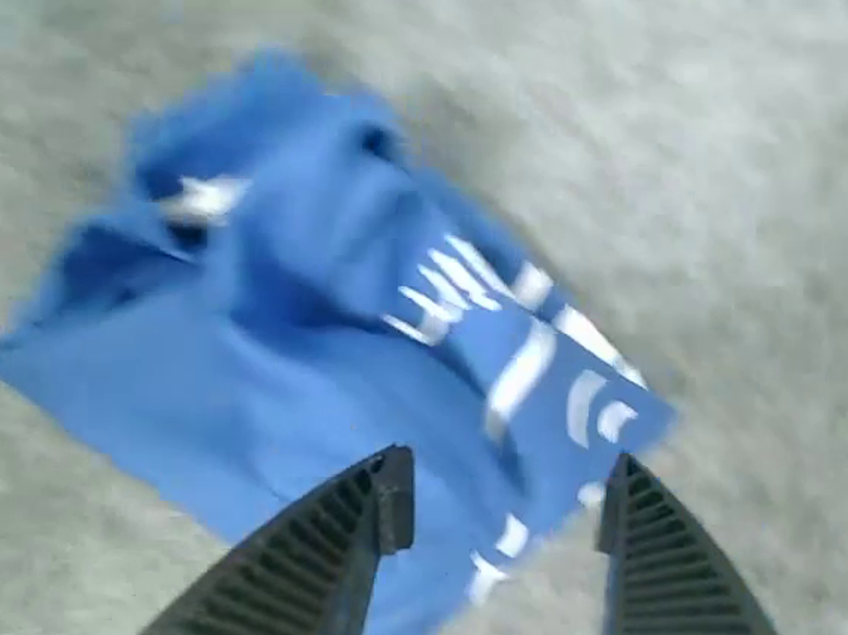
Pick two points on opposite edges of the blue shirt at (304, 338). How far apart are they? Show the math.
Actual size ≈ 15.9 cm
Endpoints: (125, 182), (539, 542)
Size in the image = √((539 - 125)² + (542 - 182)²) = 549 px
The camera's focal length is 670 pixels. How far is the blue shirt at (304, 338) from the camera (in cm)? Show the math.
Depth = focal length × actual size / size in the image = 670 × 15.9 / 549 = 19.4 cm
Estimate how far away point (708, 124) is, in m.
0.189
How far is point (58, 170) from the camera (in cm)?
18.4
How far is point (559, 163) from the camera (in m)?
0.190
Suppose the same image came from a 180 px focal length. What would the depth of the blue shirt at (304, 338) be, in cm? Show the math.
Depth = focal length × actual size / size in the image = 180 × 15.9 / 549 = 5.2 cm
